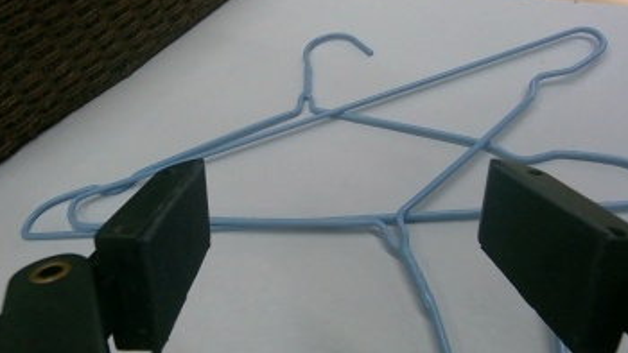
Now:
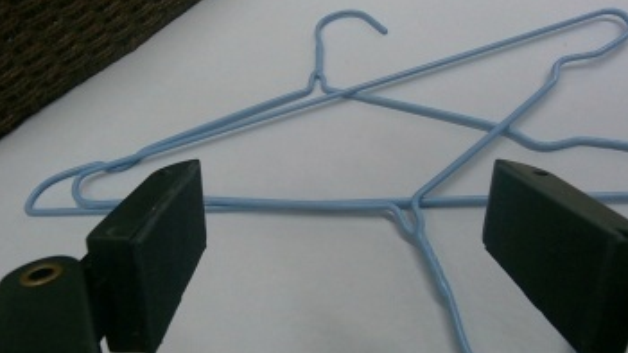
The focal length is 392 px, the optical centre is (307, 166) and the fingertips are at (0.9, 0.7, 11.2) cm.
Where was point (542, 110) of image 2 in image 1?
[521, 125]
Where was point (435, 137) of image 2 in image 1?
[418, 153]
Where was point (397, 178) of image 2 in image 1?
[382, 195]
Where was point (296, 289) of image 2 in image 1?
[287, 305]
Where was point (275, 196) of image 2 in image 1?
[266, 214]
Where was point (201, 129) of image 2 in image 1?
[196, 151]
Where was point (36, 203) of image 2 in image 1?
[33, 227]
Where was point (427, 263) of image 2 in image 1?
[412, 276]
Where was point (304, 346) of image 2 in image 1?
out of view
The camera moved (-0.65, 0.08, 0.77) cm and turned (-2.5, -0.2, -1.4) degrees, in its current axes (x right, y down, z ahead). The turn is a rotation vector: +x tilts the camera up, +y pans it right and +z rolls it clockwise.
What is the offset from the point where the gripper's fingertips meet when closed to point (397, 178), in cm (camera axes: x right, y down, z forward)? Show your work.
In image 1: (382, 195)
Lens distortion: small
Without the rotation = (382, 195) rotated by (2.5, 0.2, 1.4) degrees = (383, 180)
Shift in x = 383 − 397 = -14 px
Pixels from centre = 383 − 307 = 76 px
Depth = (focal length × move right − pixels from centre × move ahead) / shift = (392 × (-0.65) − 76 × 0.77) / (-14) = (-254.8 − 58.52) / (-14) = -313.32 / (-14) = 22.4 cm
Right of the camera = (x − centre x) × depth / focal length = (397 − 307) × 22.4 / 392 = 5.1 cm
Down from the camera = (y − centre y) × depth / focal length = (178 − 166) × 22.4 / 392 = 0.7 cm
From the fingertips = (right, down, depth) − fingertips = (5.1, 0.7, 22.4) − (0.9, 0.7, 11.2) = (4.2, 0.0, 11.2) cm
Between the fingers? no
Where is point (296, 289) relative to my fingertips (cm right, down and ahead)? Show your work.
In image 1: (287, 305)
Lens distortion: small, but there's too little parallax to triangulate reliably
Depth by eye ≈ 19.8 cm
Right of the camera = (x − centre x) × depth / focal length = (296 − 307) × 19.8 / 392 = -0.6 cm
Down from the camera = (y − centre y) × depth / focal length = (289 − 166) × 19.8 / 392 = 6.2 cm
From the fingertips = (right, down, depth) − fingertips = (-0.6, 6.2, 19.8) − (0.9, 0.7, 11.2) = (-1.5, 5.5, 8.6) cm
Between the fingers? no
